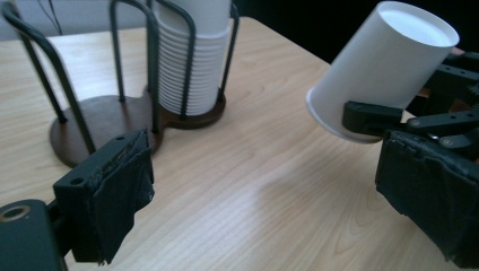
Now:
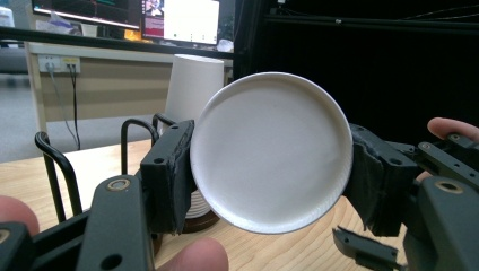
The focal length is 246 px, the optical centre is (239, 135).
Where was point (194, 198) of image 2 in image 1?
[196, 95]
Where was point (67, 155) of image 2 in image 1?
[47, 39]
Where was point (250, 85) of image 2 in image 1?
moved
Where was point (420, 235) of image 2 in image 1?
on the gripper
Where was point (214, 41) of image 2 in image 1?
out of view
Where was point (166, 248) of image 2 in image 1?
[169, 143]
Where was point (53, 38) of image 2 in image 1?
out of view
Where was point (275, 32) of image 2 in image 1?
out of view
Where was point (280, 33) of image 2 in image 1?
out of view
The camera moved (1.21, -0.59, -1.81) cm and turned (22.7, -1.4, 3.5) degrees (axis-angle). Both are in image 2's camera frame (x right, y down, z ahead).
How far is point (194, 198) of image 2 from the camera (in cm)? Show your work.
Match in image 1: (196, 95)
Lens distortion: small
With the camera's turn undone = (196, 95) rotated by (-22.7, 1.4, -3.5) degrees = (202, 196)
Parallax in x = 202 - 194 = 8 px, too small to triangulate
Depth ~ 29.2 cm
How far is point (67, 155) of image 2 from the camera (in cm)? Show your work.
Match in image 1: (47, 39)
Lens distortion: small
With the camera's turn undone = (47, 39) rotated by (-22.7, 1.4, -3.5) degrees = (65, 152)
Parallax in y = 152 - 155 = -3 px, too small to triangulate
Depth ~ 41.1 cm
